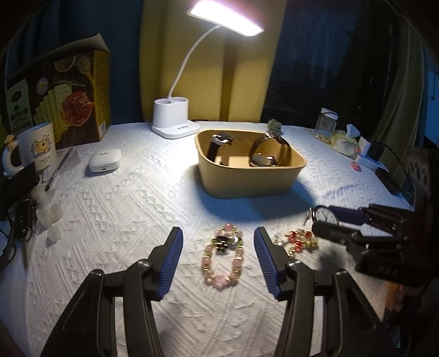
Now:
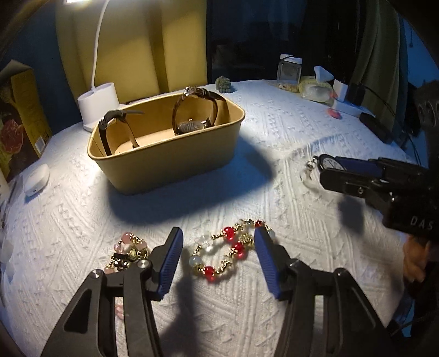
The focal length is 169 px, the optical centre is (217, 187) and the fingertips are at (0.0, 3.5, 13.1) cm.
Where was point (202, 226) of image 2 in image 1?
[275, 228]
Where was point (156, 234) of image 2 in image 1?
[245, 229]
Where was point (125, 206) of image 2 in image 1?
[215, 206]
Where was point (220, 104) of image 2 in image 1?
[286, 149]
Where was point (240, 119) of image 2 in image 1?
[302, 166]
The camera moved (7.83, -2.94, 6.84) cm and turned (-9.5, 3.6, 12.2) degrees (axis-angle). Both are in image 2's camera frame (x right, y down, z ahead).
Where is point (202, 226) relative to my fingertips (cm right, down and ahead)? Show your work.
Same point in image 1: (275, 228)
Lens distortion: too large to triangulate
Depth by eye ≈ 13.9 cm
Right of the camera = (x - centre x) · depth / focal length = (202 - 217) · 13.9 / 169 = -1.2 cm
Down from the camera = (y - centre y) · depth / focal length = (226 - 187) · 13.9 / 169 = 3.2 cm
Offset = (right, down, depth) - fingertips = (-1.2, 3.2, 13.9) - (0.0, 3.5, 13.1) = (-1.2, -0.3, 0.8) cm
Between the fingers? maybe
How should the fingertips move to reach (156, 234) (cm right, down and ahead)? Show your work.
Same point in image 1: (245, 229)
Lens distortion: small
With the camera's turn undone = (245, 229) rotated by (9.5, -3.6, -12.2) degrees = (239, 195)
Shift in x = 239 - 156 = 83 px
Pixels from centre = 239 - 217 = 22 px
Depth = (focal length · move right - pixels from centre · move ahead) / shift = (169 · 7.83 - 22 · 6.84) / 83 = (1323.27 - 150.48) / 83 = 1172.79 / 83 = 14.1 cm
Right of the camera ≈ -5.5 cm
Down from the camera ≈ 4.2 cm
Offset = (right, down, depth) - fingertips = (-5.5, 4.2, 14.1) - (0.0, 3.5, 13.1) = (-5.5, 0.7, 1.0) cm
Between the fingers? no
